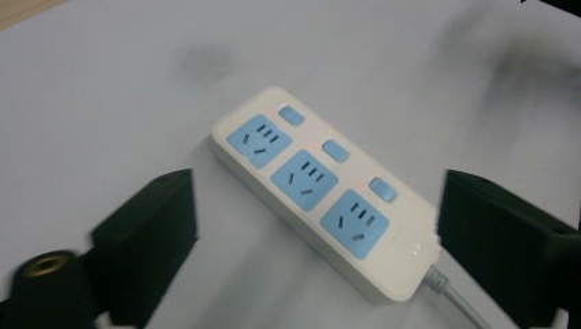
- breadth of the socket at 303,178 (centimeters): 3.3
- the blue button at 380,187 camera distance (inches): 8.0
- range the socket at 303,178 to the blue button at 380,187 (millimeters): 53
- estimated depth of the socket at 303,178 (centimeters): 19.9
